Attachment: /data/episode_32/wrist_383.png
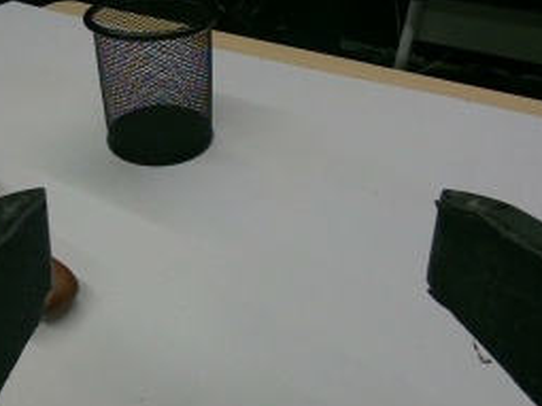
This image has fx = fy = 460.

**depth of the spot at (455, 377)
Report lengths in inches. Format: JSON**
{"estimate_in": 9}

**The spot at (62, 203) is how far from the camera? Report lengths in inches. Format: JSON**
{"estimate_in": 11}

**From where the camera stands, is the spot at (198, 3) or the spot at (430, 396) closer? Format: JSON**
{"estimate": "spot at (430, 396)"}

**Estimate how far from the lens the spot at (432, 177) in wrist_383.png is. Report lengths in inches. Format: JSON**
{"estimate_in": 13}

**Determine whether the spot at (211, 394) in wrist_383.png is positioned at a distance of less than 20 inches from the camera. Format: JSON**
{"estimate": true}

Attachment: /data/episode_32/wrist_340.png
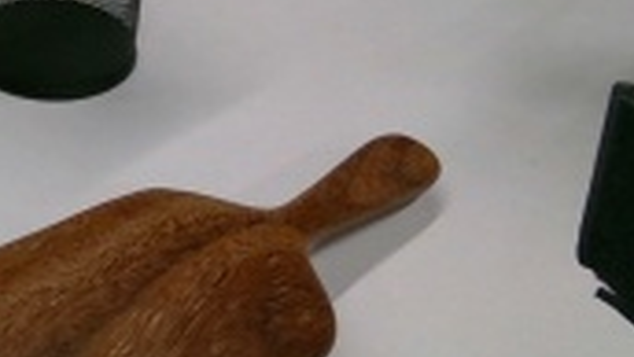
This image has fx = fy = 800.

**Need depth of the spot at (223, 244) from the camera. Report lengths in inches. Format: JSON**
{"estimate_in": 9}

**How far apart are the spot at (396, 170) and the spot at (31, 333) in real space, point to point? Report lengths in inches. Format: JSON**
{"estimate_in": 7}

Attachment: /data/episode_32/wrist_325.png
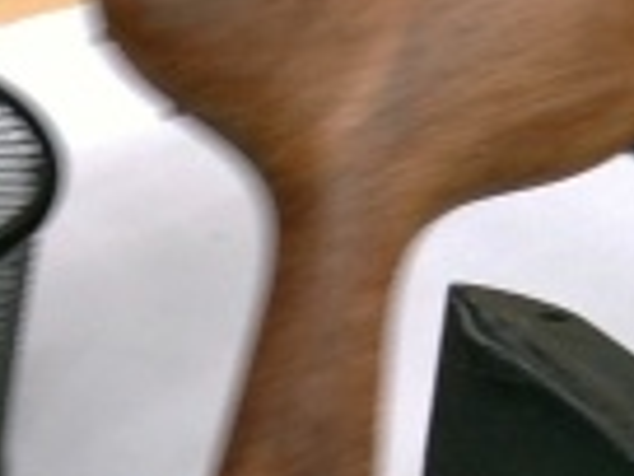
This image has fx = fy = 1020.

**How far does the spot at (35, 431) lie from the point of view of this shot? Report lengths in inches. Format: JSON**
{"estimate_in": 11}

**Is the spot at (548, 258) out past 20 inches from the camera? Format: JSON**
{"estimate": false}

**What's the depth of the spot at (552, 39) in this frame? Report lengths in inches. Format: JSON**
{"estimate_in": 6}

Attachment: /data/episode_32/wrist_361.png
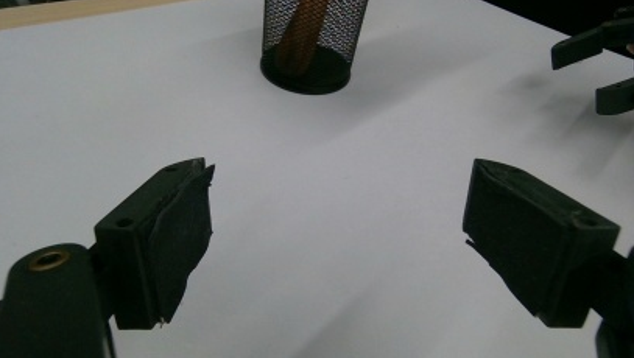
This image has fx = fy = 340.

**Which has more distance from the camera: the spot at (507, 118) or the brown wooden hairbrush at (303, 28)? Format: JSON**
{"estimate": "spot at (507, 118)"}

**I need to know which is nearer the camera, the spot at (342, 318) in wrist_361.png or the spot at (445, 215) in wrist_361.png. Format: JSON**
{"estimate": "spot at (342, 318) in wrist_361.png"}

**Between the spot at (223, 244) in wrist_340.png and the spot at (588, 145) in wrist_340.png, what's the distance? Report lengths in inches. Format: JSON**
{"estimate_in": 9}

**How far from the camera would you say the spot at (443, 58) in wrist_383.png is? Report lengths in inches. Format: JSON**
{"estimate_in": 78}

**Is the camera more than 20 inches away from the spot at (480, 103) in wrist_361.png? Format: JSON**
{"estimate": false}

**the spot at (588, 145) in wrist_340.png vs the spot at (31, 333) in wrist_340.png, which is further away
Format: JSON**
{"estimate": "spot at (588, 145) in wrist_340.png"}

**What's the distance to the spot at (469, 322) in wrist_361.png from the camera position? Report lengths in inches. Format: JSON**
{"estimate_in": 7}

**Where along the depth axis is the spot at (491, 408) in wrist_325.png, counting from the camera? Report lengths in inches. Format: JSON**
{"estimate_in": 4}

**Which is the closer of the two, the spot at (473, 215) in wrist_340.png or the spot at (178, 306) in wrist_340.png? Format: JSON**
{"estimate": "spot at (178, 306) in wrist_340.png"}

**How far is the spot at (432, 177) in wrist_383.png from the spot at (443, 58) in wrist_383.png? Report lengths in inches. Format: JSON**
{"estimate_in": 72}

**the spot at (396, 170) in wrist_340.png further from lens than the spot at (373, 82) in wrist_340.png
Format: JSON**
{"estimate": false}

